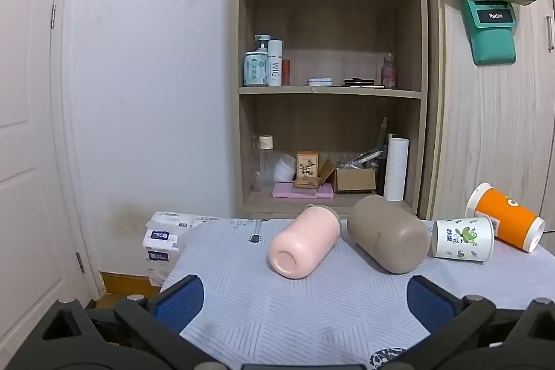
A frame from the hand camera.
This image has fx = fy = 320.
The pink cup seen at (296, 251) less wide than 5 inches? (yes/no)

yes

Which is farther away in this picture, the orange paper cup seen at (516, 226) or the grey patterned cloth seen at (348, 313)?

It's the orange paper cup.

